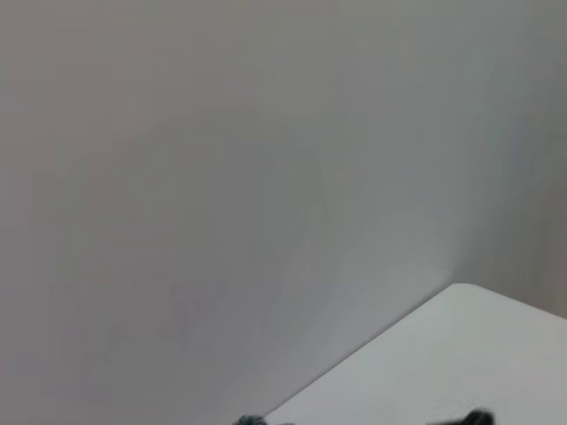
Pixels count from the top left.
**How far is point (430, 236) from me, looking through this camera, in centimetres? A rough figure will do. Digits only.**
70

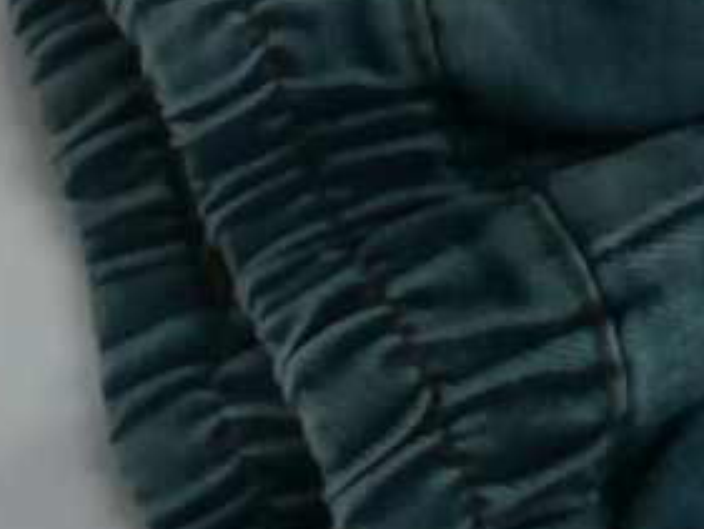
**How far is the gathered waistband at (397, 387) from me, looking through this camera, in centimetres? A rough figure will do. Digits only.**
19

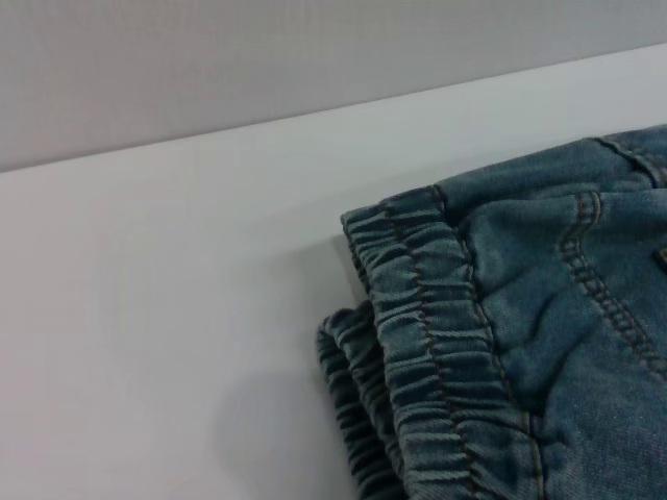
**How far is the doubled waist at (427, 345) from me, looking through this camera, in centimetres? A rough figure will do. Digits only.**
21

